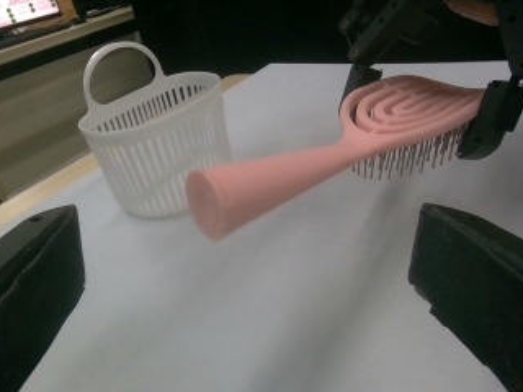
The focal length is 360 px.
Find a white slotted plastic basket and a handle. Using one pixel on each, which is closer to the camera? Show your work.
White slotted plastic basket: at (154, 133), depth: about 27.2 cm
Handle: at (234, 191), depth: about 14.3 cm
Compare the depths: 14.3 < 27.2
Answer: handle
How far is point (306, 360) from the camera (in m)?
0.191
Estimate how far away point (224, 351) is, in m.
0.204
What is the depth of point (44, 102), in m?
1.426
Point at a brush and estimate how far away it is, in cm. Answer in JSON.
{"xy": [407, 113], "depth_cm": 19.9}
